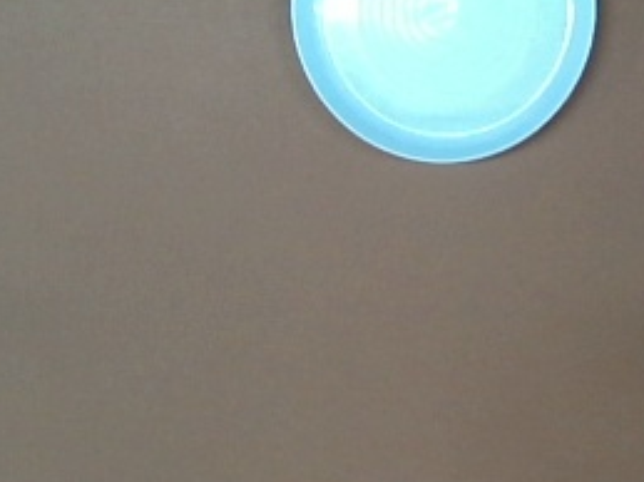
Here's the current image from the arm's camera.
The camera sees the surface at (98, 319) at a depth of 26.8 inches.
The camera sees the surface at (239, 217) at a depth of 25.4 inches.
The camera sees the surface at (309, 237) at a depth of 25.1 inches.
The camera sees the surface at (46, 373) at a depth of 27.4 inches.
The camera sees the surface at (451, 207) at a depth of 24.1 inches.
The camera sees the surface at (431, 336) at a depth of 24.8 inches.
